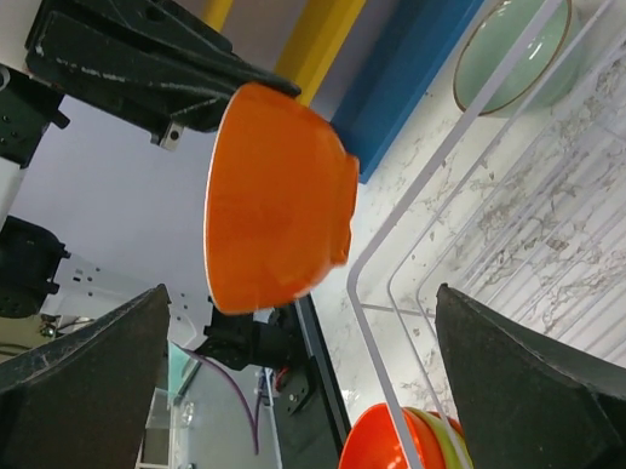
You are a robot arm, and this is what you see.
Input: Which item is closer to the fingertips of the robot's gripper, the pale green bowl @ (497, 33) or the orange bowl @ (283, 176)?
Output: the orange bowl
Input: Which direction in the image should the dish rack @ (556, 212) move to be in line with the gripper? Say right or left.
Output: left
